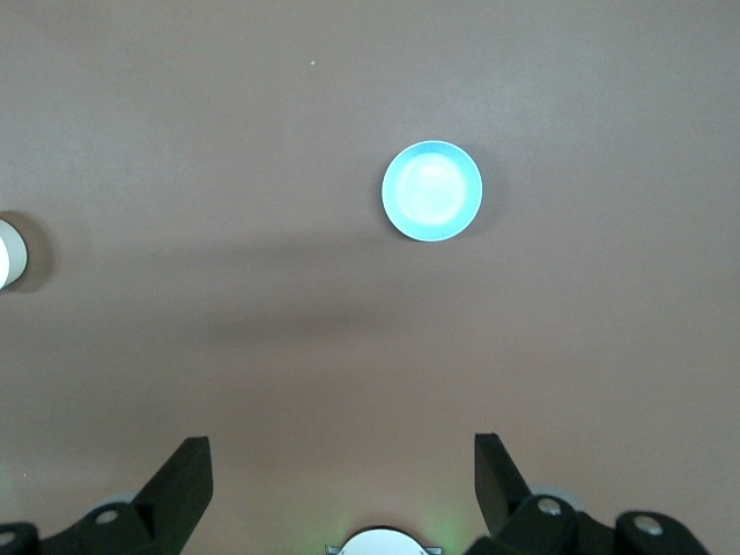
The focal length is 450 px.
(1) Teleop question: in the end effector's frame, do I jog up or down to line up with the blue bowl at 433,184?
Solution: Up
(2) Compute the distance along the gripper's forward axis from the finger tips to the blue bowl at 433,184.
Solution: 41.9 centimeters
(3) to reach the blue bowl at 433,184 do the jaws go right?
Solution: Yes
